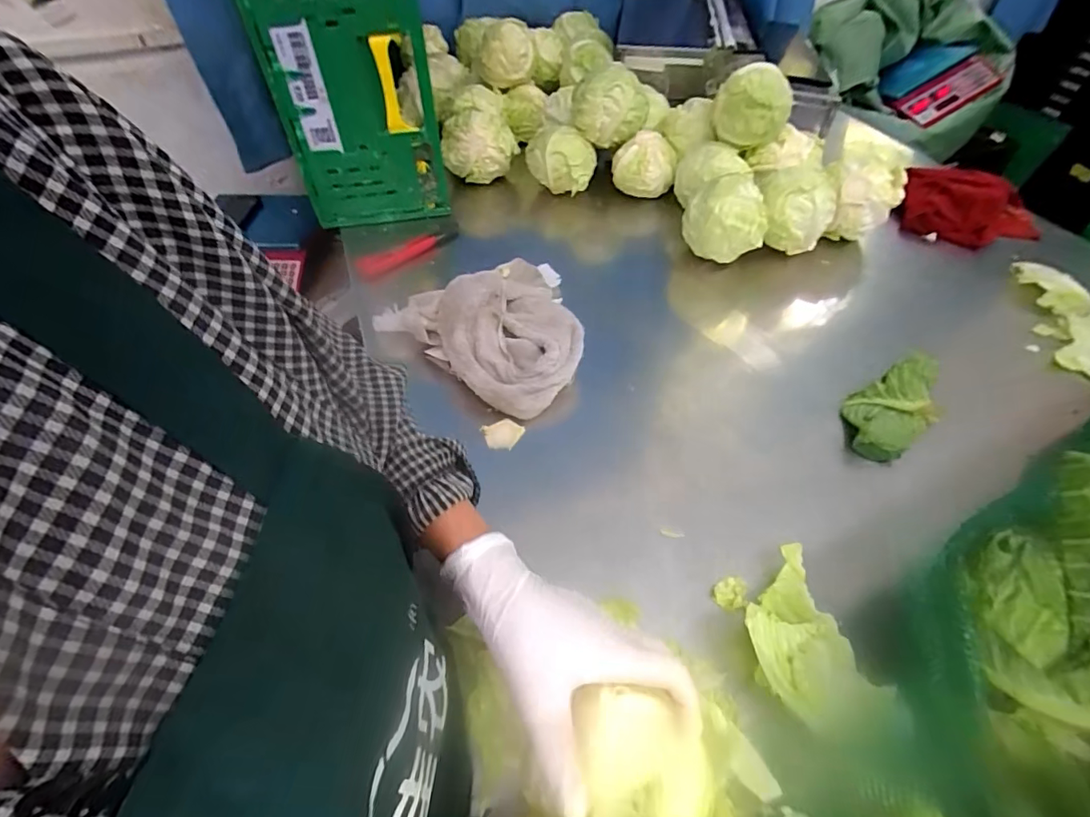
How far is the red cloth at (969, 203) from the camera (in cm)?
79.6
